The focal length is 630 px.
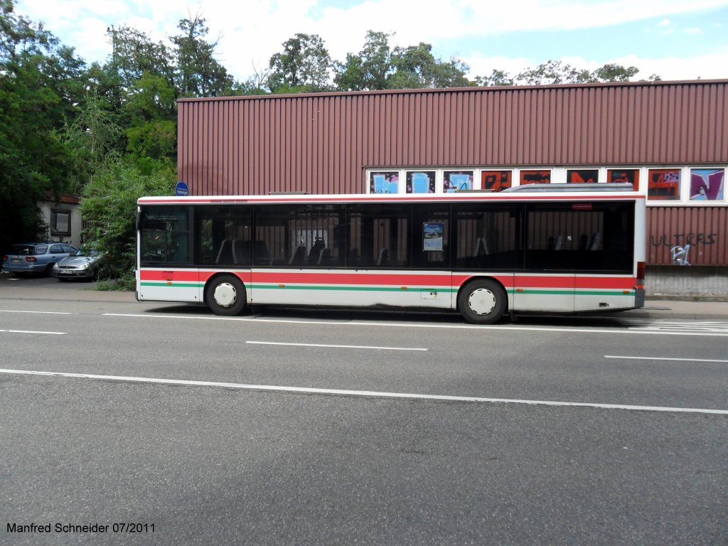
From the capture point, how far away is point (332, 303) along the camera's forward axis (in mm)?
13172

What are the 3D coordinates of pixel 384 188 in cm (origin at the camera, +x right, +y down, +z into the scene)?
(65, -271, 2003)

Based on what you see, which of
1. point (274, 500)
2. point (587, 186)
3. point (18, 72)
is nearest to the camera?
point (274, 500)

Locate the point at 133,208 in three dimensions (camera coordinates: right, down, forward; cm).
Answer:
(-709, -198, 1927)

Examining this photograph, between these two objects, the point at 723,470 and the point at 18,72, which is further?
the point at 18,72

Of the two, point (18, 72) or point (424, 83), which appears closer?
point (18, 72)

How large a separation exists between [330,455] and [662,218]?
640 inches

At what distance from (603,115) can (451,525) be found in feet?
57.2

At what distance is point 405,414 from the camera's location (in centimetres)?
568

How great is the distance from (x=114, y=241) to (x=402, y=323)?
11.2m

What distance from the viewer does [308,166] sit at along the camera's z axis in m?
20.4

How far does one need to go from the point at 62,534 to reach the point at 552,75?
58.8m

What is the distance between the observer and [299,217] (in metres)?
13.4

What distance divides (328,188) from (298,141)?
5.97 ft

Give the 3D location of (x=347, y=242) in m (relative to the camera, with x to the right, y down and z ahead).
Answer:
(-0.35, -0.65, 13.18)

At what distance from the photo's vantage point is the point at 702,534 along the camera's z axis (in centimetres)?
341

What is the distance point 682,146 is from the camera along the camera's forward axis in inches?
715

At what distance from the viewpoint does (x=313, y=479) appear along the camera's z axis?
414cm

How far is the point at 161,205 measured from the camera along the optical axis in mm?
14062

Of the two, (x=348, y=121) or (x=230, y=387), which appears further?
(x=348, y=121)

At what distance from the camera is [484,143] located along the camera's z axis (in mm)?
19234

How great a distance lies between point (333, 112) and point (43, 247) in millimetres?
15207

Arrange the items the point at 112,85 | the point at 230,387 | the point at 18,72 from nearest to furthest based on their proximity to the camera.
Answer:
1. the point at 230,387
2. the point at 18,72
3. the point at 112,85
